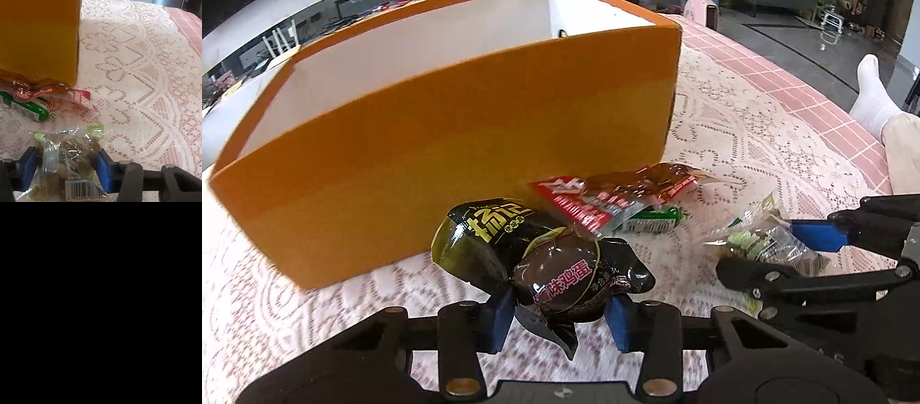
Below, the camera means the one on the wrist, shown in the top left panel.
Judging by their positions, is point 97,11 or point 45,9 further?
point 97,11

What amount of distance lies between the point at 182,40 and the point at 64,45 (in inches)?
11.01

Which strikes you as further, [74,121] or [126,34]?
[126,34]

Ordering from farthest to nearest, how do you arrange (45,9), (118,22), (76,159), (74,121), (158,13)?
(158,13) → (118,22) → (74,121) → (45,9) → (76,159)

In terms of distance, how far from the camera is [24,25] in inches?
6.91

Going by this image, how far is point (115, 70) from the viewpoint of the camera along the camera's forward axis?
10.81 inches

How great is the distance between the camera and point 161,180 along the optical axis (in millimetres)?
87

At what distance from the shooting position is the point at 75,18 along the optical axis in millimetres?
176

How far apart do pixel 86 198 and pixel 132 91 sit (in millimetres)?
158

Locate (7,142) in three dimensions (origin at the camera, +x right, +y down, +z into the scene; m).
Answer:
(-0.087, 0.039, 0.177)

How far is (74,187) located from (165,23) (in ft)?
1.365

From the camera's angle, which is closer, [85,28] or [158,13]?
[85,28]

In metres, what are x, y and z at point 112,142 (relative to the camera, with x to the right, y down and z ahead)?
(0.011, 0.039, 0.196)

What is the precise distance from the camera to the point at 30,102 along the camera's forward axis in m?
0.184

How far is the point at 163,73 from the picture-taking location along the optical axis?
0.939 ft

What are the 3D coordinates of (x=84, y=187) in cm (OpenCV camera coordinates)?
(-0.8, 5.2, 11.7)

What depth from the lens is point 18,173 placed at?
3.48 inches

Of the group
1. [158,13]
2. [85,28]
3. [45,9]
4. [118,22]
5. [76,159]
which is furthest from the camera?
[158,13]

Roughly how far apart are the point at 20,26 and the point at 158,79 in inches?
7.32

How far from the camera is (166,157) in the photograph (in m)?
0.191

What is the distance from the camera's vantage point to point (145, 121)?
0.220 meters

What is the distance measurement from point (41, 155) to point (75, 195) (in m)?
0.033

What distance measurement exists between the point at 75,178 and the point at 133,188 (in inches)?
2.17
